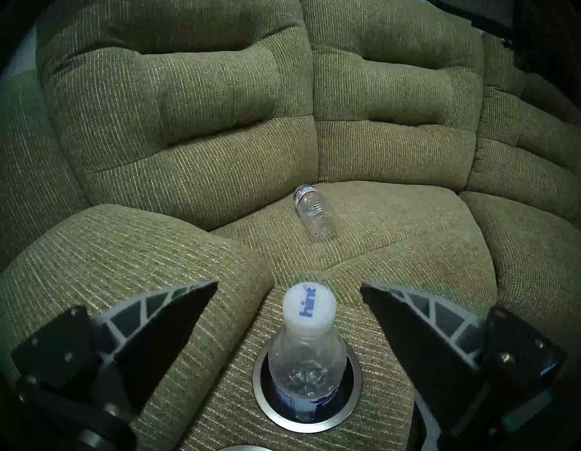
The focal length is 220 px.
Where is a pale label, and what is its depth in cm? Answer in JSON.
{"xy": [305, 191], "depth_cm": 51.0}
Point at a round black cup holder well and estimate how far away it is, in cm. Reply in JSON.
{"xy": [306, 424], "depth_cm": 17.0}
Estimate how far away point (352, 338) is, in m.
0.238
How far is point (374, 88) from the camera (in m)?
0.647
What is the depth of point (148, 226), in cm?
26.6
